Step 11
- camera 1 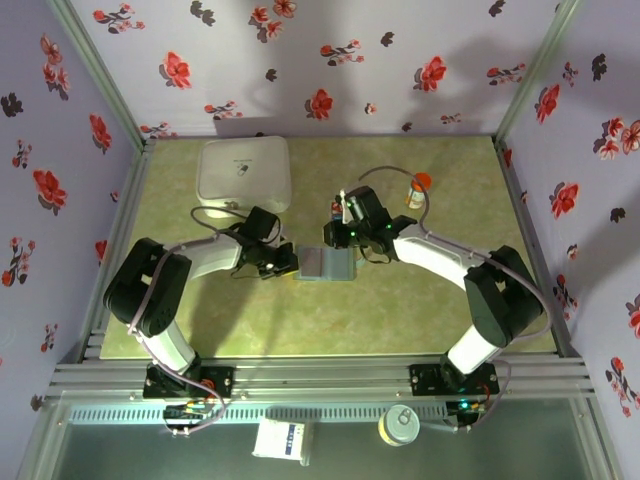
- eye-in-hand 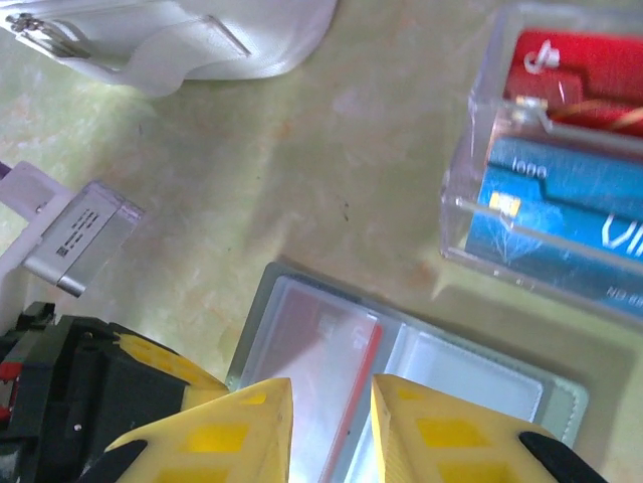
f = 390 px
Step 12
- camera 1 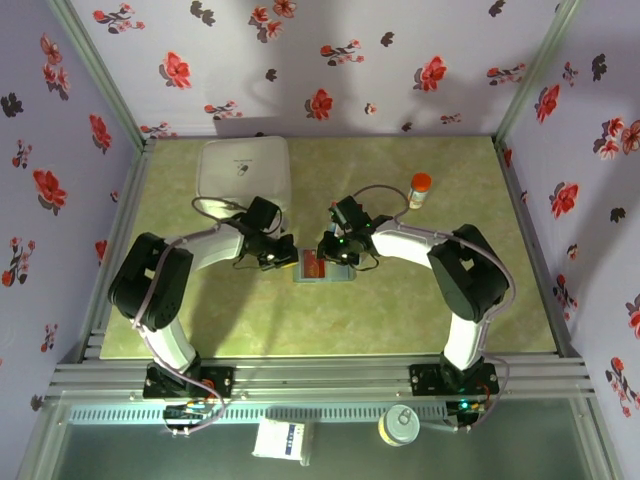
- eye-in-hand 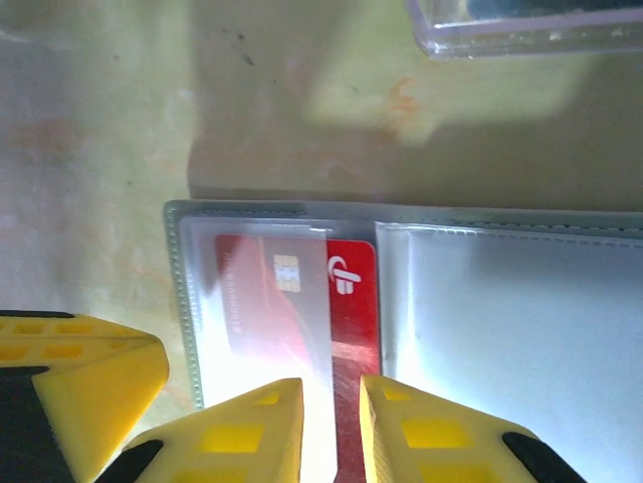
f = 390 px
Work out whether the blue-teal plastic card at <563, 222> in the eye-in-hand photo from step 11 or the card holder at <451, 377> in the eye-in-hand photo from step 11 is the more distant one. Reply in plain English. Farther: the card holder
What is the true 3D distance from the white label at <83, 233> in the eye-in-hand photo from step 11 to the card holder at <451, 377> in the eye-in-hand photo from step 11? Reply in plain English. Close to 160 millimetres.
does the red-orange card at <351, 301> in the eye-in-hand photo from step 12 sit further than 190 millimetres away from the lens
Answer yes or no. no
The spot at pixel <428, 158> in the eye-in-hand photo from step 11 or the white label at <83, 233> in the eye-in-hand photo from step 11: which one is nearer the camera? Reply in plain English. The white label at <83, 233> in the eye-in-hand photo from step 11.
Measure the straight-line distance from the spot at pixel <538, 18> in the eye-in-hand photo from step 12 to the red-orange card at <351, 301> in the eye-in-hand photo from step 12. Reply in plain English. Looks like 76 millimetres.
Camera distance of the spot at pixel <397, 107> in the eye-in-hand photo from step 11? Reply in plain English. Its depth is about 211 millimetres.
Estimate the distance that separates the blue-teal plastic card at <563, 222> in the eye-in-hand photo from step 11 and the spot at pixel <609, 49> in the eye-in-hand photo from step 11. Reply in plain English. About 57 millimetres apart.
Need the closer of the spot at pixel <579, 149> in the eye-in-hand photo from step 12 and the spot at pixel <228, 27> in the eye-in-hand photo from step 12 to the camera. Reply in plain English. The spot at pixel <579, 149> in the eye-in-hand photo from step 12 is the nearer one.
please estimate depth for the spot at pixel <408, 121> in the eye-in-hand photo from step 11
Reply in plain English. The depth is 207 millimetres.
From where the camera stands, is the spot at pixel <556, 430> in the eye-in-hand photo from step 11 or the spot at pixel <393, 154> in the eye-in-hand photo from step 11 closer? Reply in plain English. the spot at pixel <556, 430> in the eye-in-hand photo from step 11
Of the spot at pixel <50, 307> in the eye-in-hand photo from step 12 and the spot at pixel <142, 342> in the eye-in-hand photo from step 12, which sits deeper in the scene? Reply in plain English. The spot at pixel <50, 307> in the eye-in-hand photo from step 12 is the more distant one.
